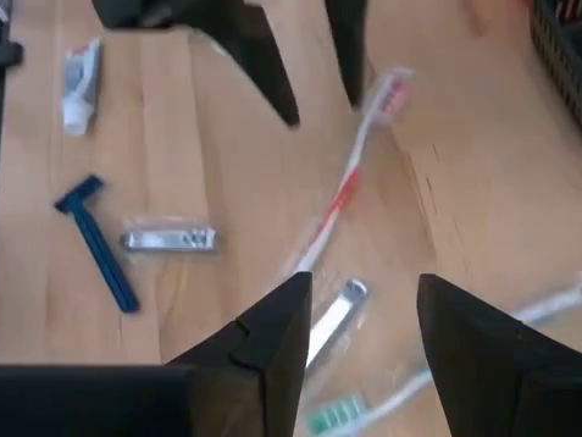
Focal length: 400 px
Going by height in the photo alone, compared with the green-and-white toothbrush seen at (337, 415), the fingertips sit higher.
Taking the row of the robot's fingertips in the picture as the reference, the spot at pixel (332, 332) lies below it.
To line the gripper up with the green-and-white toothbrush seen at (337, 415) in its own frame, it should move 1 centimeter left and 12 centimeters down.
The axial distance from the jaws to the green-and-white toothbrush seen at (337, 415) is 7 centimeters.
